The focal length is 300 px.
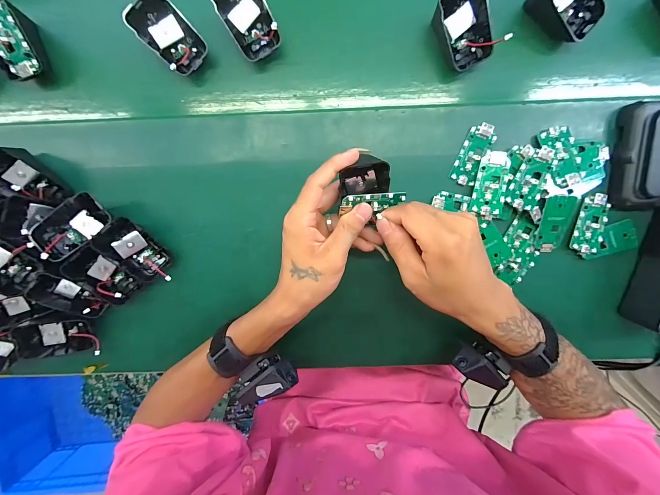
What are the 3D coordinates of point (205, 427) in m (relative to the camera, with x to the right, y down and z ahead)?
(-0.132, 0.192, 0.316)

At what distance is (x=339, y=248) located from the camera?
0.850 feet

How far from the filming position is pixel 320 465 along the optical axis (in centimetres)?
32.2

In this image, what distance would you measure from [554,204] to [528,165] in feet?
0.16

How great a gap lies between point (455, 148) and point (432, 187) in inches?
1.84

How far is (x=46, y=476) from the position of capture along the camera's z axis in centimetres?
72.8

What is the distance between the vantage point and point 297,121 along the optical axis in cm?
31.6

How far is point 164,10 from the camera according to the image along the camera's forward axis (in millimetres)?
291

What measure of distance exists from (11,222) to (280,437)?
1.272 ft

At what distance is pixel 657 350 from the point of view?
1.173 ft

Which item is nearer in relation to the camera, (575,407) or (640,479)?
(640,479)

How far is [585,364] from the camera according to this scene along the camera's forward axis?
29.9 centimetres

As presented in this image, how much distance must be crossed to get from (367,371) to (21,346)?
0.41 metres

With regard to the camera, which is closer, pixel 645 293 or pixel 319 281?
pixel 319 281

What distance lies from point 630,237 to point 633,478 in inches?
9.25

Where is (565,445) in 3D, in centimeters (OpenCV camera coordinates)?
(22.4, 18.9, 28.3)

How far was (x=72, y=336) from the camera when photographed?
13.55 inches

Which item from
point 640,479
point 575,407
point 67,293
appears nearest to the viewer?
point 640,479

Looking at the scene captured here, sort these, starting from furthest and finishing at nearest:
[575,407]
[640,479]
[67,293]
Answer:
[67,293] > [575,407] > [640,479]

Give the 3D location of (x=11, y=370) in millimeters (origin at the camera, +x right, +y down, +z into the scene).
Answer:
(-378, 146, 353)

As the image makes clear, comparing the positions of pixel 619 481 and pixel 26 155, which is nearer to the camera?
pixel 619 481

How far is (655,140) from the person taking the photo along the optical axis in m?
0.29

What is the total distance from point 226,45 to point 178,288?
0.27 metres
